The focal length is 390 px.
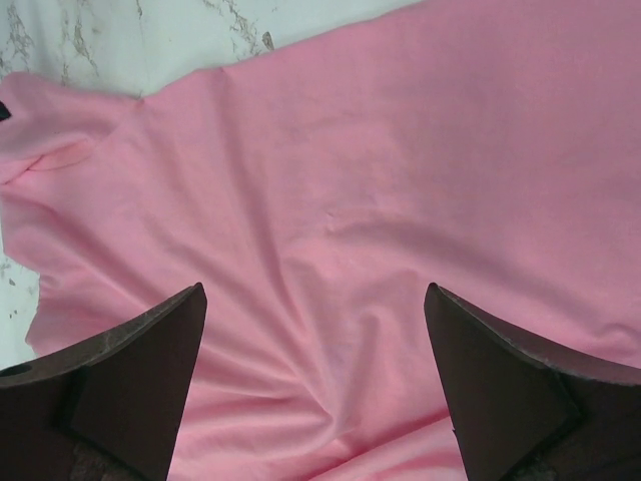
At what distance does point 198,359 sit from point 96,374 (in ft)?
0.90

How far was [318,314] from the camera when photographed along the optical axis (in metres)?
0.28

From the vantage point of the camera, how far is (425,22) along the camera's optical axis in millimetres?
231

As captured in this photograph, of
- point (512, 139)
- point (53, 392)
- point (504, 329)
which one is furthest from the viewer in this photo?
point (512, 139)

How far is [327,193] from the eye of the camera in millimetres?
269

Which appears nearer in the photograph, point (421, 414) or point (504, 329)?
point (504, 329)

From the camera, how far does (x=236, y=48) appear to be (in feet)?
0.92

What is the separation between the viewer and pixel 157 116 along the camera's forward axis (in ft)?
1.04

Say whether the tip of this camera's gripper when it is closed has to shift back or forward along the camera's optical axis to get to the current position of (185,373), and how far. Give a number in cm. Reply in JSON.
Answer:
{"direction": "back", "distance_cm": 2.0}

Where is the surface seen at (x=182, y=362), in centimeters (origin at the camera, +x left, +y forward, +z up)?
(4.4, 12.5, -3.9)

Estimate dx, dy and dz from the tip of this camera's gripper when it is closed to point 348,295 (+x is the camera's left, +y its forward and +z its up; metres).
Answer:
(-0.022, 0.125, -0.017)

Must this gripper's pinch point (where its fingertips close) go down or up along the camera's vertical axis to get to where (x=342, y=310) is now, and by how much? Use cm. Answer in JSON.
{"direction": "down", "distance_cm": 2.8}

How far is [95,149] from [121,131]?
0.04 meters

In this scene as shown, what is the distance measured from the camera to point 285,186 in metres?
0.28

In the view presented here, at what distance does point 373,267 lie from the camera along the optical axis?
0.867 ft

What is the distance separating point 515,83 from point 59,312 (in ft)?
1.44

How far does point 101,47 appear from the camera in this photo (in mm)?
329

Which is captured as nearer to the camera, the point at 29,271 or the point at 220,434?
the point at 220,434

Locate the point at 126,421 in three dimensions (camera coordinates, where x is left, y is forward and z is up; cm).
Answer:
(4.4, 9.0, -4.2)

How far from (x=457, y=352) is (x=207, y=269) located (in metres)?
0.24

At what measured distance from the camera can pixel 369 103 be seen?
0.25 meters

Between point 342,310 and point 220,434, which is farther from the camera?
point 220,434

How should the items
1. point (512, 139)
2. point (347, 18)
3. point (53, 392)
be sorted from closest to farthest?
1. point (53, 392)
2. point (512, 139)
3. point (347, 18)

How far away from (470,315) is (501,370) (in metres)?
0.02

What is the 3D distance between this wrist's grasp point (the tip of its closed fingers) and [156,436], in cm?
6.9

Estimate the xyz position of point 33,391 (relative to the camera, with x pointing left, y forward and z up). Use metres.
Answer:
(0.045, 0.061, -0.024)

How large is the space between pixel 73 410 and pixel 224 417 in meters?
0.29
